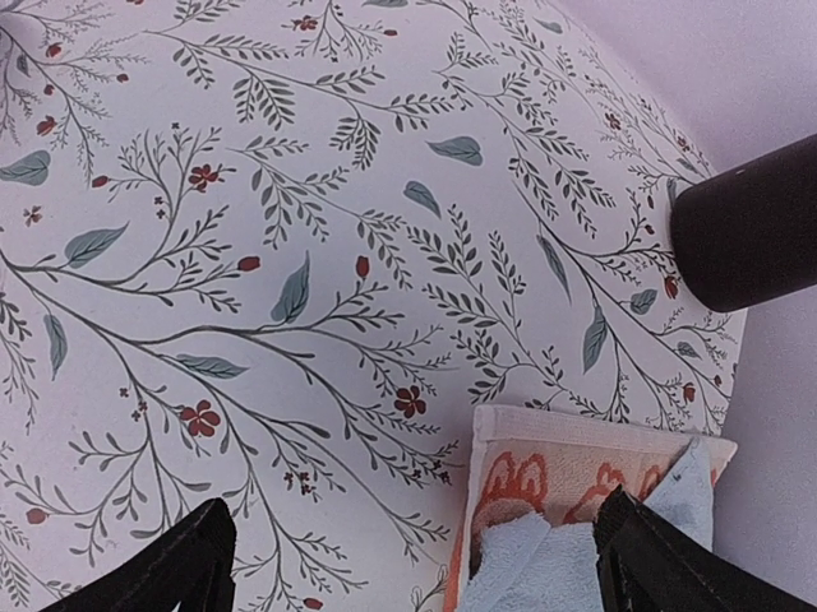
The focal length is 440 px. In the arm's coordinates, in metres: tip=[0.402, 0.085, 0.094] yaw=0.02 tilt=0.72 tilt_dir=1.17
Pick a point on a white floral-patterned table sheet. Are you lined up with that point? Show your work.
White floral-patterned table sheet: at (310, 228)
Spot straight below the gripper: (346, 468)
Offset right in the image ≈ -0.016 m
Offset up in the image ≈ 0.104 m
Image right, in the arm's axes = (cos(yaw), sin(yaw)) = (cos(0.02), sin(0.02)) = (1.000, 0.020)
Image up, in the arm's axes = (-sin(yaw), cos(yaw)) = (-0.020, 1.000)
Move = offset right * image right + offset up * image up = -0.016 * (1.000, 0.020) + 0.104 * (-0.020, 1.000) = (-0.018, 0.104) m
Target = tip + move = (0.402, 0.085) + (-0.018, 0.104) = (0.384, 0.189) m
Distance to move = sqrt((-0.018)^2 + 0.104^2) = 0.106 m
Lined up (within 0.02 m)? 0.106 >= 0.02, so no
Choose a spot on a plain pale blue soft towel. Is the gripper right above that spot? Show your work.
Plain pale blue soft towel: at (538, 568)
Spot straight below the gripper: (346, 468)
Offset right in the image ≈ 0.084 m
Offset up in the image ≈ -0.055 m
Image right, in the arm's axes = (cos(yaw), sin(yaw)) = (cos(0.02), sin(0.02)) = (1.000, 0.020)
Image up, in the arm's axes = (-sin(yaw), cos(yaw)) = (-0.020, 1.000)
Move = offset right * image right + offset up * image up = 0.084 * (1.000, 0.020) + (-0.055) * (-0.020, 1.000) = (0.085, -0.053) m
Target = tip + move = (0.402, 0.085) + (0.085, -0.053) = (0.487, 0.032) m
Distance to move = sqrt(0.085^2 + (-0.053)^2) = 0.100 m
Lined up (within 0.02 m)? 0.100 >= 0.02, so no
